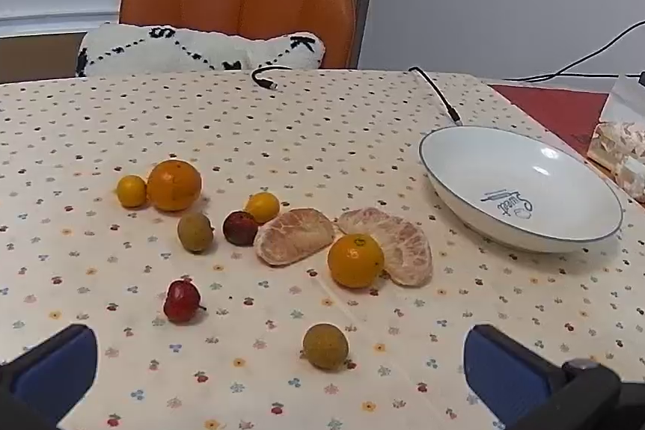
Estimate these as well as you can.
- is the peeled pomelo wedge over 2.5 inches wide
(Y/N)
- N.
